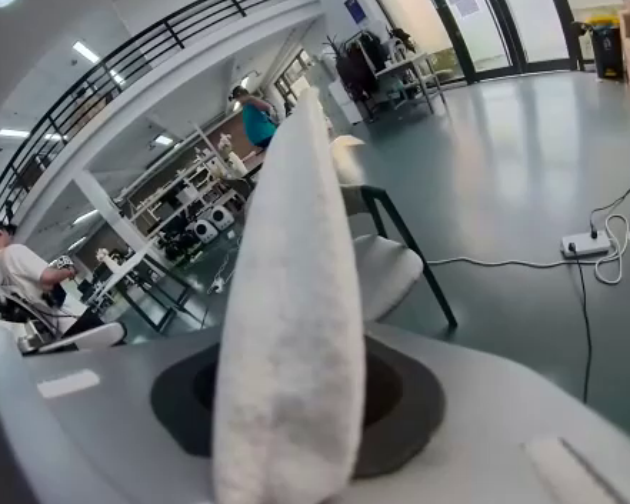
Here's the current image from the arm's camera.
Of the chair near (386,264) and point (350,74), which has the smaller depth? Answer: The chair near (386,264)
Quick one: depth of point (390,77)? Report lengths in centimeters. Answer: About 255.4 cm
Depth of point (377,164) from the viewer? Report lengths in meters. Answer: About 2.104 m
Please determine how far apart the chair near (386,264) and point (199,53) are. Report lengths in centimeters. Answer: About 396.9 cm
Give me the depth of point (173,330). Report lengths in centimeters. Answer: About 199.6 cm
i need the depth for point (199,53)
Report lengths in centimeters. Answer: About 219.9 cm
